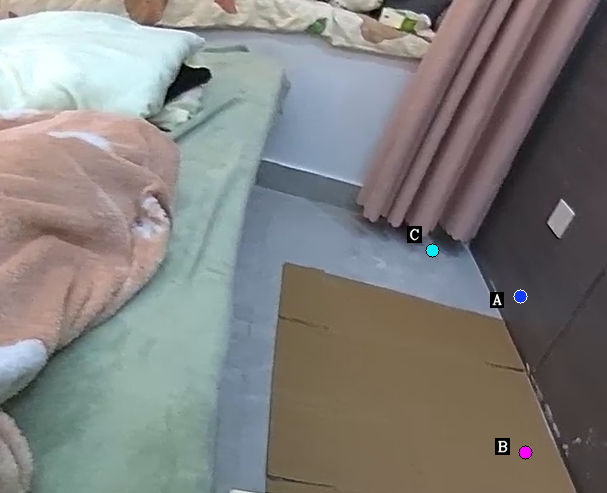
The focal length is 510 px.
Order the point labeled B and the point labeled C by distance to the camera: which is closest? the point labeled B
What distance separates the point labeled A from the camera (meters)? 1.4 m
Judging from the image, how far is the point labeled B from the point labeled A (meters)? 0.5 m
